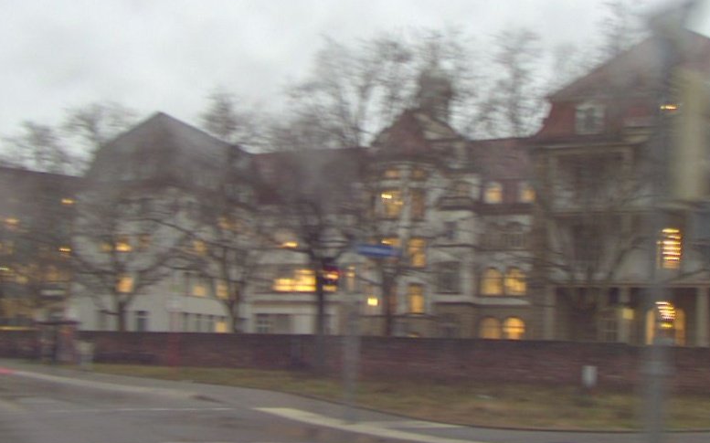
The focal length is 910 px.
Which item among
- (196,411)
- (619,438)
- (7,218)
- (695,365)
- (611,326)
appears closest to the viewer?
(619,438)

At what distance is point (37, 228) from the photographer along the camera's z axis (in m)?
66.5

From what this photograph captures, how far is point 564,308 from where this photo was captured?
59519mm

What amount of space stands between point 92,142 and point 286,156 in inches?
1286

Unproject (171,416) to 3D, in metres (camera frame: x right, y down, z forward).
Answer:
(-3.53, 3.57, 16.95)

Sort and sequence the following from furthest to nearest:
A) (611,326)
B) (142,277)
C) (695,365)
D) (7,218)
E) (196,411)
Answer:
1. (142,277)
2. (7,218)
3. (611,326)
4. (695,365)
5. (196,411)

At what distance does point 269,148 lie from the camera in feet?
108

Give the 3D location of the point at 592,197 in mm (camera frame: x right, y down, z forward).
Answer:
(11643, -1066, 45593)

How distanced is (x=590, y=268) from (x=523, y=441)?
111 ft

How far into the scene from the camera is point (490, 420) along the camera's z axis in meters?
18.4

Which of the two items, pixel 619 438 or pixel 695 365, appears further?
pixel 695 365

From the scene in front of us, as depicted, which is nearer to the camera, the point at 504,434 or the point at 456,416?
the point at 504,434

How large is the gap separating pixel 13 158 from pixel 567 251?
42309mm

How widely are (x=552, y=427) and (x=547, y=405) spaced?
3.47 m

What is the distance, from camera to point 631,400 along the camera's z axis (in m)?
24.4

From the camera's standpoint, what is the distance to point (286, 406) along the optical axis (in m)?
19.7

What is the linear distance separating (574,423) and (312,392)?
7516 millimetres

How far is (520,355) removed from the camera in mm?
47591

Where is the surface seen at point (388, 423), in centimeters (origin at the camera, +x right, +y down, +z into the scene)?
(65, 379, 1748)

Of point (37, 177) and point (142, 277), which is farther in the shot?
point (142, 277)

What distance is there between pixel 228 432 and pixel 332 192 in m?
22.6

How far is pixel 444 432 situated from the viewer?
54.8 ft

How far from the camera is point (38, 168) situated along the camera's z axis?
60.6 m
